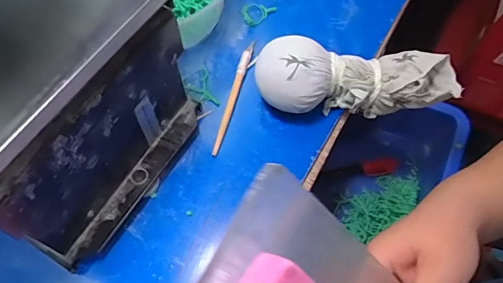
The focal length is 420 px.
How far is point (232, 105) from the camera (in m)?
0.360
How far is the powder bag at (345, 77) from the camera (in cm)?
33.7
